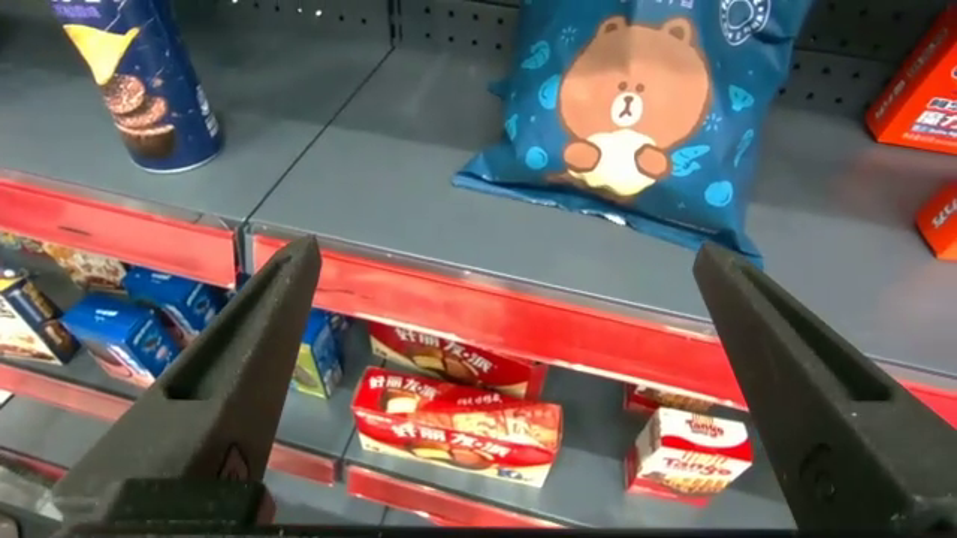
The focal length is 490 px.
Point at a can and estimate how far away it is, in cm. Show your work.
Pixel: (142, 75)
Endpoints: (102, 95), (185, 50)
Size in pixels = √((185 − 102)² + (95 − 50)²) = 94 px
True size ≈ 5.8 cm
Distance from the camera = focal length × true size ÷ size in pixels = 490 × 5.8 ÷ 94 = 30.2 cm
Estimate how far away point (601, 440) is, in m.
0.646
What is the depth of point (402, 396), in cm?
56.6
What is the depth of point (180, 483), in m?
0.062
